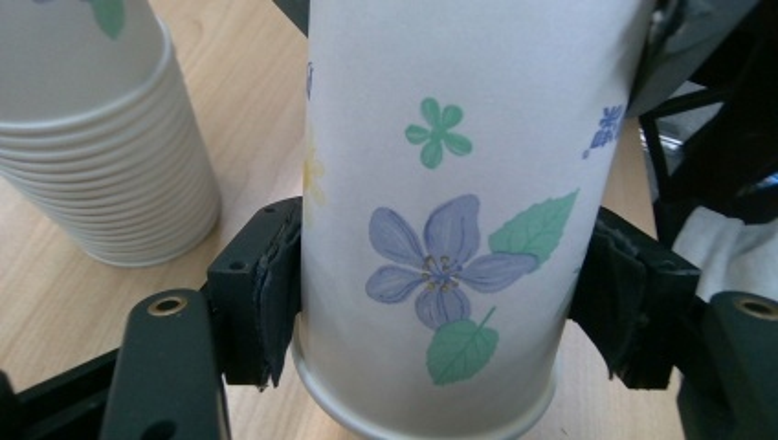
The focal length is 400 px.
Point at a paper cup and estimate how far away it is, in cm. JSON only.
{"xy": [468, 90], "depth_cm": 5.5}
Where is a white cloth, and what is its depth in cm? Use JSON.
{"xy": [731, 248], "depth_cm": 23.7}
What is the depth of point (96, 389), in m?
0.06
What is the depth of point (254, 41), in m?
0.29
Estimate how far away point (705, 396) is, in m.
0.06
